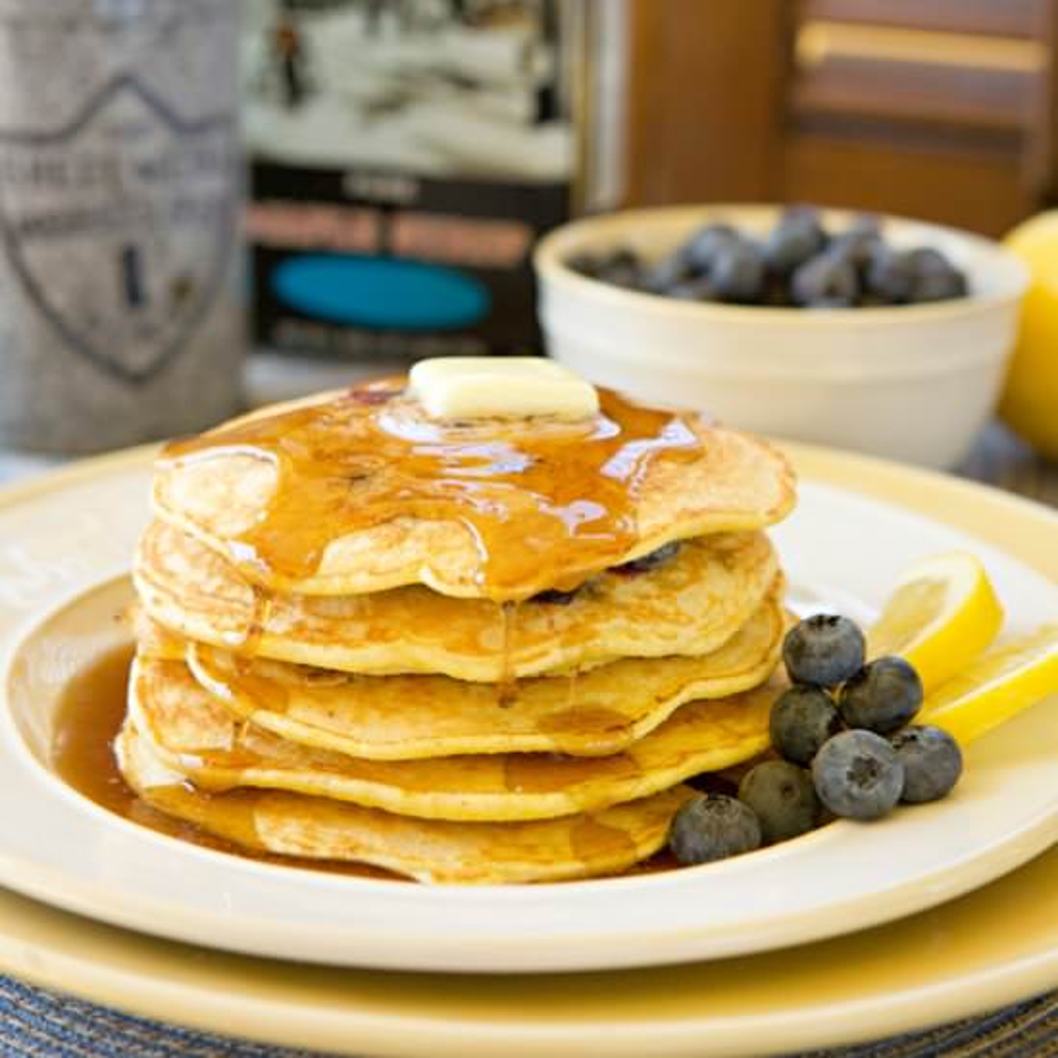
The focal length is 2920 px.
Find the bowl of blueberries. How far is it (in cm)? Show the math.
Pixel: (789, 322)
Endpoints: (539, 283), (1008, 352)
Apparent size = √((1008 − 539)² + (352 − 283)²) = 474 px
Actual size ≈ 11.1 cm
Distance = focal length × actual size ÷ apparent size = 2920 × 11.1 ÷ 474 = 68.4 cm
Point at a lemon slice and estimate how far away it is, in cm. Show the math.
Pixel: (937, 618)
Endpoints: (901, 656), (983, 568)
Apparent size = √((983 − 901)² + (656 − 568)²) = 120 px
Actual size ≈ 2.2 cm
Distance = focal length × actual size ÷ apparent size = 2920 × 2.2 ÷ 120 = 53.5 cm
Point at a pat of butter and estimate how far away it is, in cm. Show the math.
Pixel: (501, 387)
Endpoints: (412, 383), (597, 393)
Apparent size = √((597 − 412)² + (393 − 383)²) = 185 px
Actual size ≈ 3.3 cm
Distance = focal length × actual size ÷ apparent size = 2920 × 3.3 ÷ 185 = 52.1 cm
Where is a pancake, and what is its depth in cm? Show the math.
Pixel: (441, 780)
Endpoints: (152, 745), (758, 751)
Apparent size = √((758 − 152)² + (751 − 745)²) = 606 px
Actual size ≈ 10.2 cm
Distance = focal length × actual size ÷ apparent size = 2920 × 10.2 ÷ 606 = 49.1 cm
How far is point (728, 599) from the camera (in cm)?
50.9
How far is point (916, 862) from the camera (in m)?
0.455
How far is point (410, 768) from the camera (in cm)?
48.6
